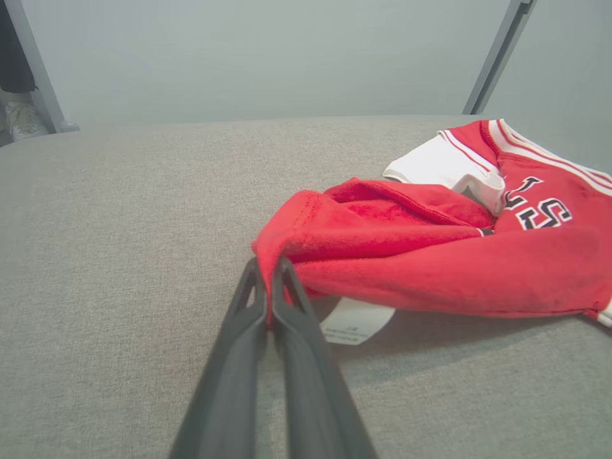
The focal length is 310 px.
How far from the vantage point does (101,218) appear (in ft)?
0.79

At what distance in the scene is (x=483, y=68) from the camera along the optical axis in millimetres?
759

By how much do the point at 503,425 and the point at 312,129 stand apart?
0.34 metres

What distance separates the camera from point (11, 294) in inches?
7.28

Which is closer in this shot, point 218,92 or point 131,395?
point 131,395

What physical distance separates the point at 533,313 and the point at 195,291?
0.21m

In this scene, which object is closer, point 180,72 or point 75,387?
point 75,387

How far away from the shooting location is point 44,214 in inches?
9.49

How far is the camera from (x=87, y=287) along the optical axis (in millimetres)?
194

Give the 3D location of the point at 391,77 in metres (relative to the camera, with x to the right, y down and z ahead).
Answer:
(0.186, -0.336, 0.718)

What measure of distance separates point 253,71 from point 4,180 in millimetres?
496

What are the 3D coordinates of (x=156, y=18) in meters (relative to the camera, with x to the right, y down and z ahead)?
(-0.266, -0.377, 0.535)

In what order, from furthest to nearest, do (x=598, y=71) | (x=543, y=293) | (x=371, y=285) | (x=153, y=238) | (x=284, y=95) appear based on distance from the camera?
(x=598, y=71) → (x=284, y=95) → (x=153, y=238) → (x=543, y=293) → (x=371, y=285)

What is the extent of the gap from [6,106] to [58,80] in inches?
33.99

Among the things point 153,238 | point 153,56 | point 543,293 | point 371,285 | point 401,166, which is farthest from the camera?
point 153,56

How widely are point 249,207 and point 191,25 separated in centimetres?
48.6

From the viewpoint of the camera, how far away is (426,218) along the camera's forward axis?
23.0cm

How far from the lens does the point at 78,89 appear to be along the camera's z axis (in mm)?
577

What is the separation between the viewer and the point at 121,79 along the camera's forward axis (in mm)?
586

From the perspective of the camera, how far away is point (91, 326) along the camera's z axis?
175 mm

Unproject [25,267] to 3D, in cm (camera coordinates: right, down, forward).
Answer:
(-20.3, 2.7, 20.1)

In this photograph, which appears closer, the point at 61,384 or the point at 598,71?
the point at 61,384

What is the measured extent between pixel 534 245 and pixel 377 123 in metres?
0.29
